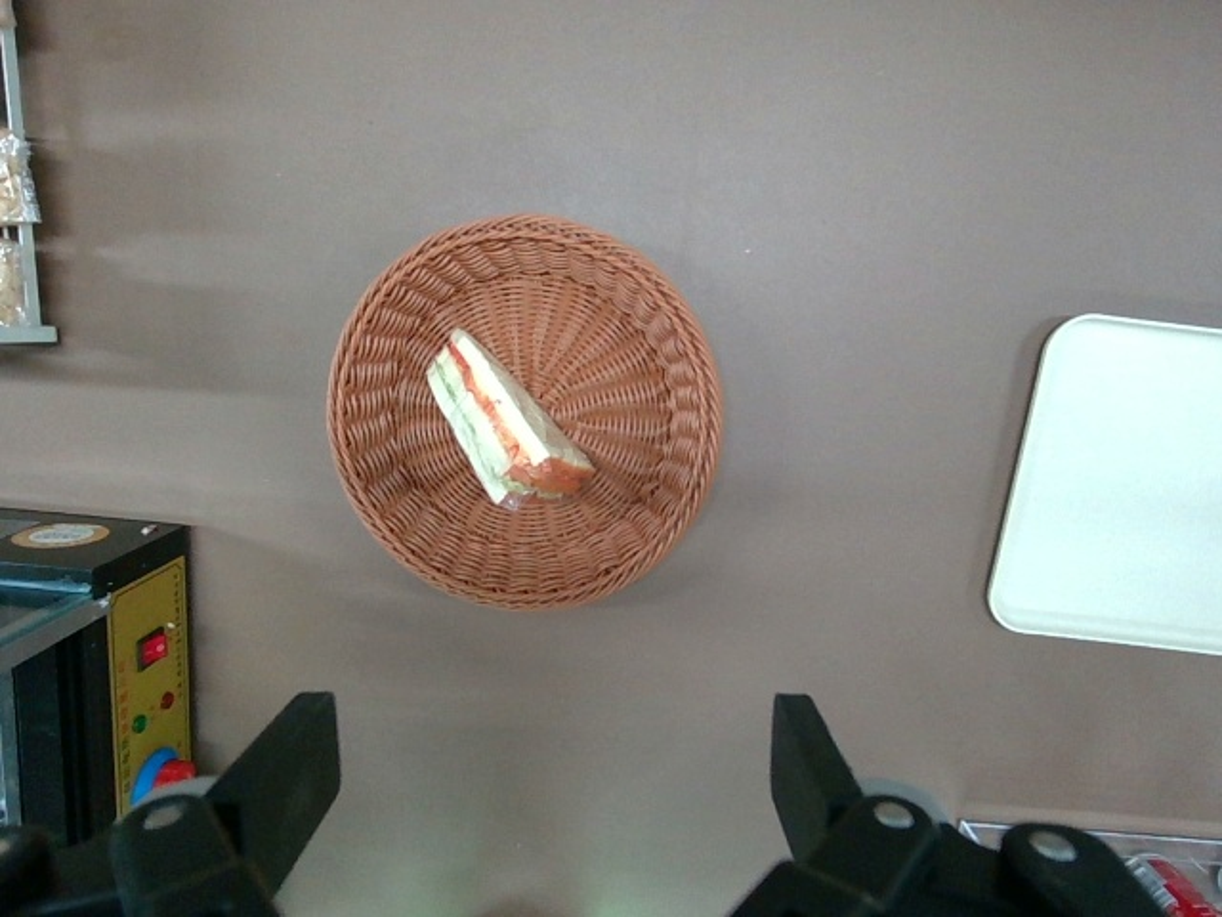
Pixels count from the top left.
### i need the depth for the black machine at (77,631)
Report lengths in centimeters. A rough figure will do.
50 centimeters

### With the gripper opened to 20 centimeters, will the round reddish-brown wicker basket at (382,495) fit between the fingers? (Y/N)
N

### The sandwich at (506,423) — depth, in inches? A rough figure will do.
20 inches

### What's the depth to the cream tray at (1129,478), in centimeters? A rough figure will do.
60 centimeters

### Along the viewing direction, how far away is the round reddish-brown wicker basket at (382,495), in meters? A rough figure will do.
0.58 meters

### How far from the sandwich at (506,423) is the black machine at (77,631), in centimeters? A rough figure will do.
32 centimeters

